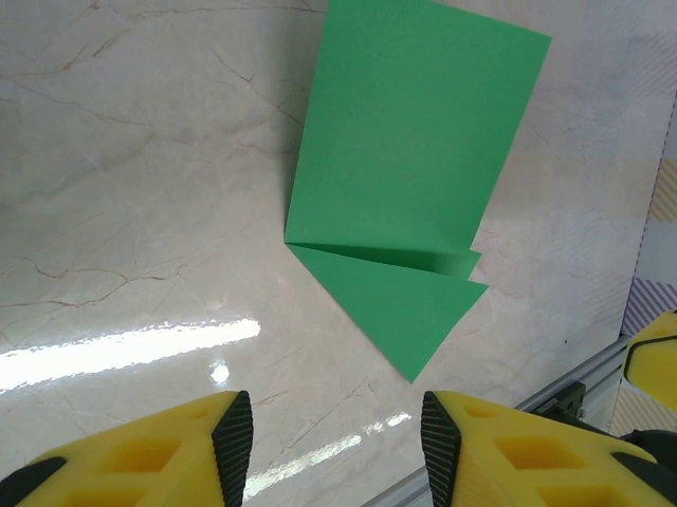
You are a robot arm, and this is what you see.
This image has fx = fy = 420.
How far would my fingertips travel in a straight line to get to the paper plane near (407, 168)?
109 mm

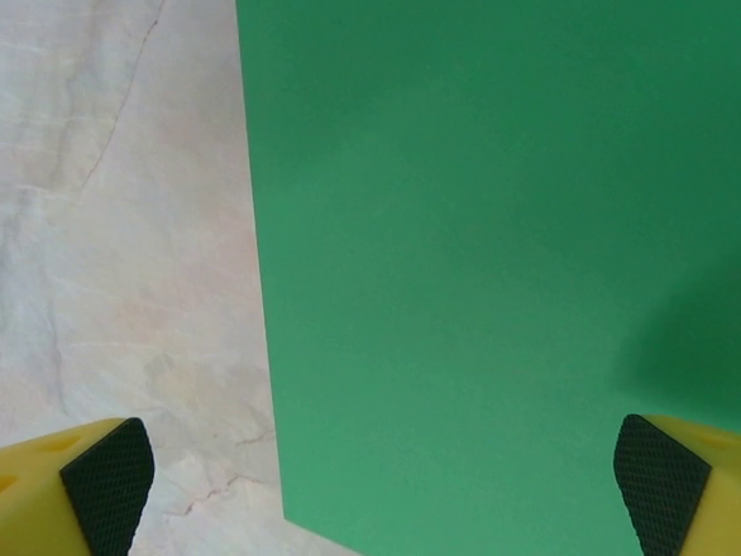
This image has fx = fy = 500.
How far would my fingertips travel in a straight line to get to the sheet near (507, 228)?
48 mm

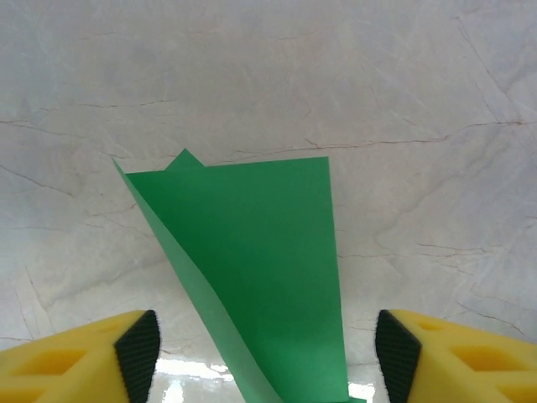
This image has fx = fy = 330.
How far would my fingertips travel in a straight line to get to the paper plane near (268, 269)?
48 mm

